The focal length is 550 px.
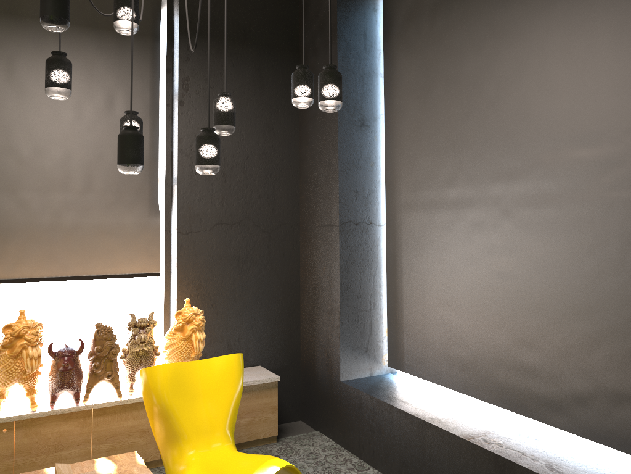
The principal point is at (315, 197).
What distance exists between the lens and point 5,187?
4.02 meters

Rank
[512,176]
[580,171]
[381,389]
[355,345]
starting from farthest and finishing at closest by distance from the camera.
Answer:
[355,345] > [381,389] > [512,176] > [580,171]

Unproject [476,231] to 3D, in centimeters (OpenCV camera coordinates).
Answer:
(106, 22, 360)

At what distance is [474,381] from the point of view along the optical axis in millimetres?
3586

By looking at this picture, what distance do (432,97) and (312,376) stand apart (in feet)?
8.24

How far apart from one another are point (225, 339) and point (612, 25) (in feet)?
11.6

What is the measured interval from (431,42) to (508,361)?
228 cm

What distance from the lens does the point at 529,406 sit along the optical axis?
3.20 meters

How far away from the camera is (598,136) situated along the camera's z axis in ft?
9.37

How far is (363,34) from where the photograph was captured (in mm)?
4528

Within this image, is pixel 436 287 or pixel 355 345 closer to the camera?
pixel 436 287

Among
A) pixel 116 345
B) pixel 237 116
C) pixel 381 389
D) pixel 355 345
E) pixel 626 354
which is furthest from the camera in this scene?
pixel 237 116

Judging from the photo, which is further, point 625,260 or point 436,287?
point 436,287

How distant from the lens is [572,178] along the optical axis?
2983 mm

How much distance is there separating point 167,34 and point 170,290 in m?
2.16

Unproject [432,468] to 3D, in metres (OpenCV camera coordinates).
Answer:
(0.71, 1.63, 3.29)

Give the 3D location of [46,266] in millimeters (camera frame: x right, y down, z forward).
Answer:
(-2032, 524, 4117)

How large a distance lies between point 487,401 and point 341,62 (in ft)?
8.92

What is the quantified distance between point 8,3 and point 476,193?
3.69 meters

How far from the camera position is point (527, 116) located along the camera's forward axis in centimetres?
326

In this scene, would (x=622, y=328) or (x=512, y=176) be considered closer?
(x=622, y=328)

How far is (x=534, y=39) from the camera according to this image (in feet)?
10.6

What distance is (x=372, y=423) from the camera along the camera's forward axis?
3852 millimetres
